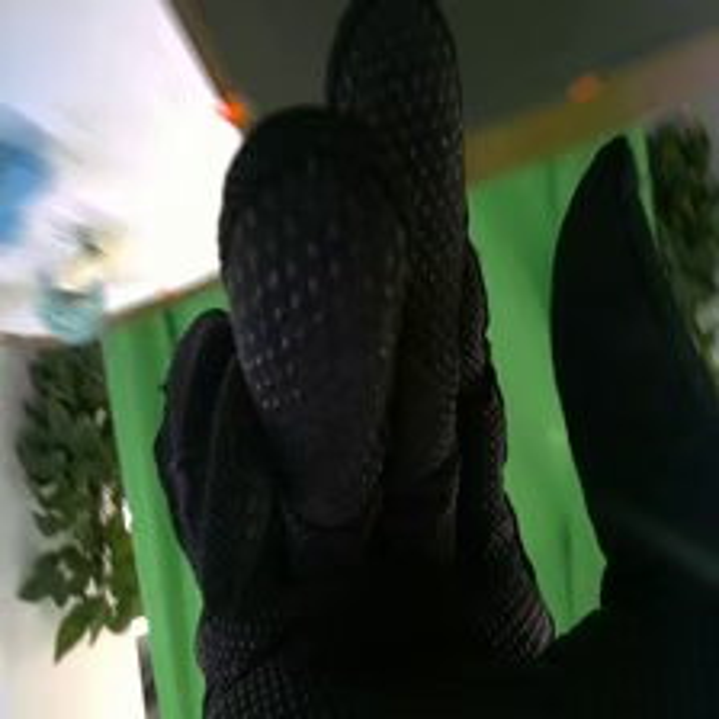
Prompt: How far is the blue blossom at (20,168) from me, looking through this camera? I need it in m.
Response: 0.190

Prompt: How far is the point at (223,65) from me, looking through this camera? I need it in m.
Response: 0.182

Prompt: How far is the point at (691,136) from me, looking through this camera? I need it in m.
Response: 2.143

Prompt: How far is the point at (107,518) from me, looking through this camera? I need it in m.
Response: 2.749

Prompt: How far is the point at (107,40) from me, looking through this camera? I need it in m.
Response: 0.154

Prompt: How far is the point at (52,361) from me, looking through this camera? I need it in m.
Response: 2.591

